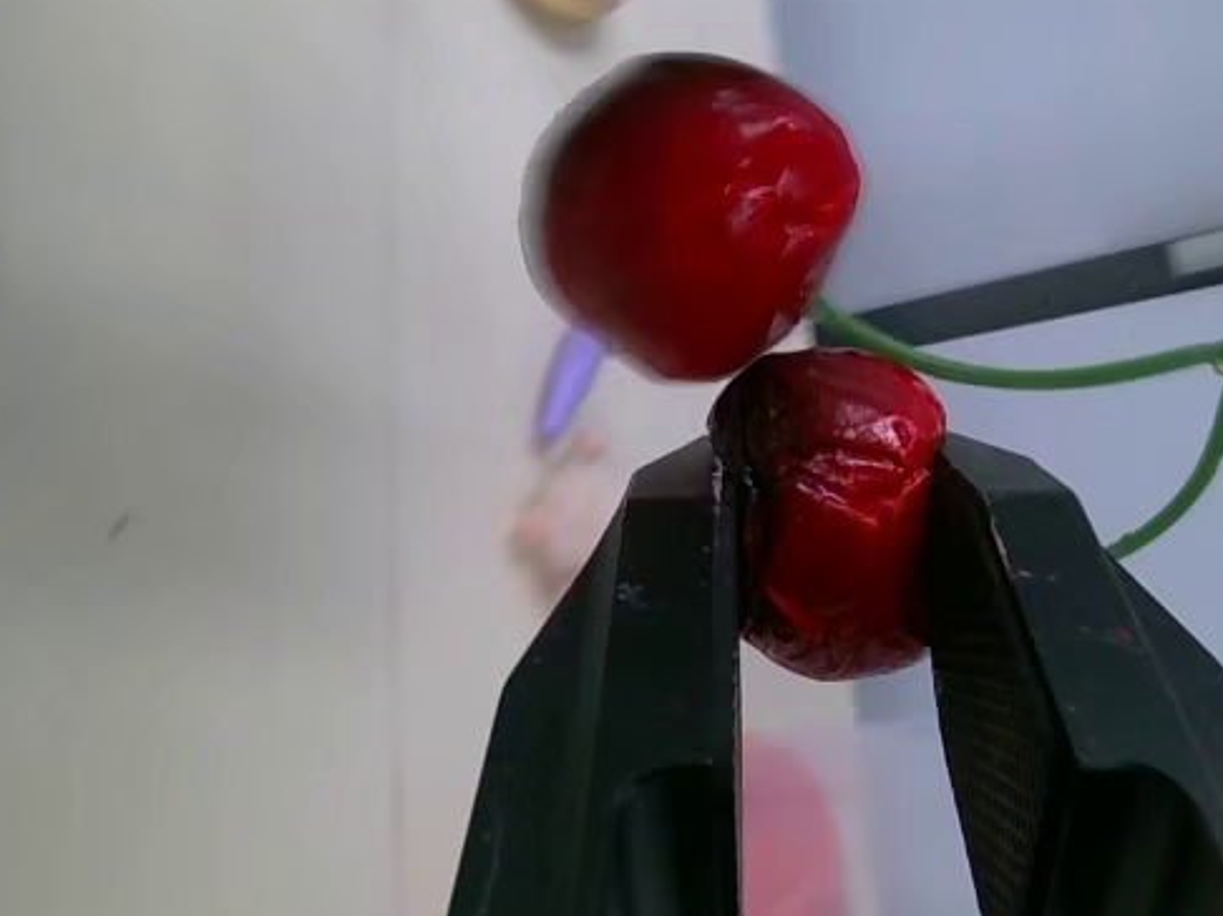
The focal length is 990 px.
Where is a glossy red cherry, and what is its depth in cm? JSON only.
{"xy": [690, 189], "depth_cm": 8.0}
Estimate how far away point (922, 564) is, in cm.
8.7
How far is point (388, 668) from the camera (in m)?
0.29
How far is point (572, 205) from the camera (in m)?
0.09
